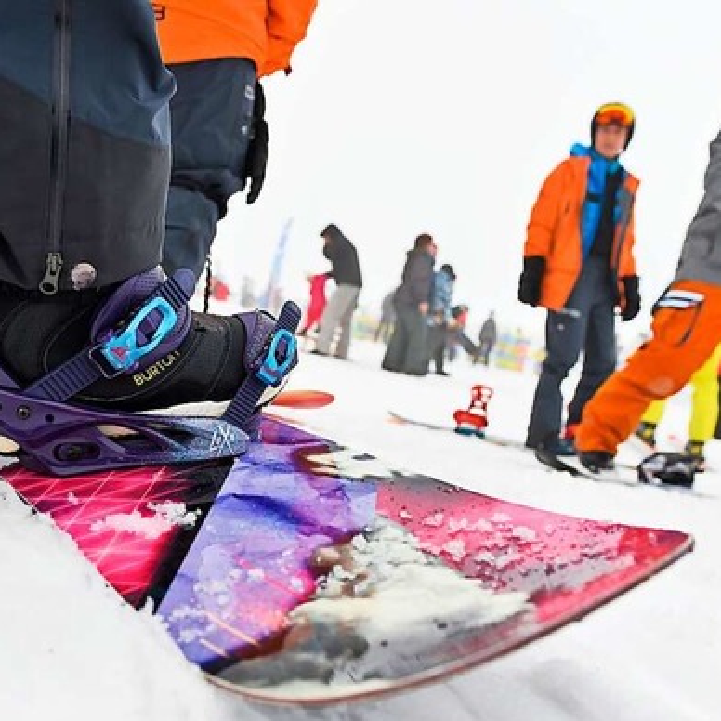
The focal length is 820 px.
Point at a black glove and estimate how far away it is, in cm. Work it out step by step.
Location: (257, 145)
Opposite edges: (251, 203), (261, 84)
Size in pixels = √((261 − 251)² + (203 − 84)²) = 119 px
Real size ≈ 26.0 cm
Distance = focal length × real size / size in pixels = 820 × 26.0 / 119 = 179.2 cm
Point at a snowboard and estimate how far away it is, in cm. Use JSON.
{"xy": [311, 556], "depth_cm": 82.5}
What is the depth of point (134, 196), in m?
0.992
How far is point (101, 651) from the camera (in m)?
0.695
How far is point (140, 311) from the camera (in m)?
1.017
